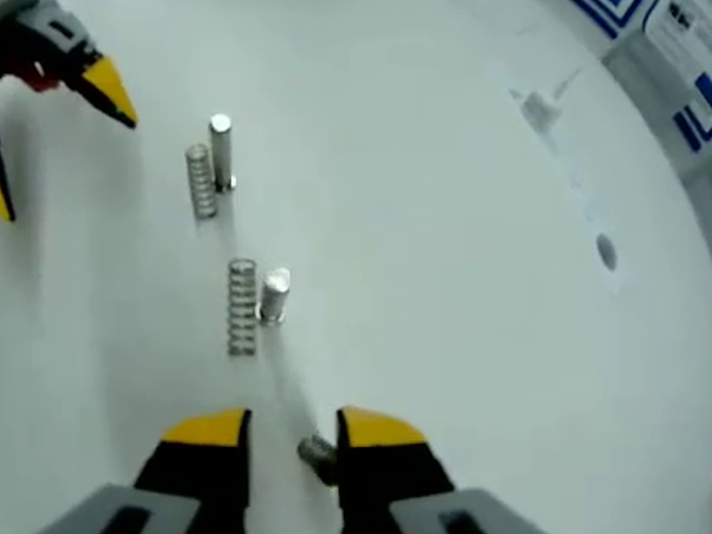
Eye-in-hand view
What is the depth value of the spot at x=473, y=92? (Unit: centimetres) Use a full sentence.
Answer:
The estimated depth of the spot at x=473, y=92 from the camera is 33.8 centimetres.
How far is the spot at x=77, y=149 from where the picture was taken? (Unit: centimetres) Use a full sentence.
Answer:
In this image, the depth of the spot at x=77, y=149 is roughly 18.9 centimetres.
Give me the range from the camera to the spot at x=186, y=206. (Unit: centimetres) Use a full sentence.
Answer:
In this image, the depth of the spot at x=186, y=206 is roughly 20.0 centimetres.
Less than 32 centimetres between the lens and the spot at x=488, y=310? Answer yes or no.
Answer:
yes
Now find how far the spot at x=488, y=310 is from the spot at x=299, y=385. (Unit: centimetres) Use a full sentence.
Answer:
The straight-line distance between the spot at x=299, y=385 and the spot at x=488, y=310 is 13.9 centimetres.
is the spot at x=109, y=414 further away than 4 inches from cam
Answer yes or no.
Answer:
yes
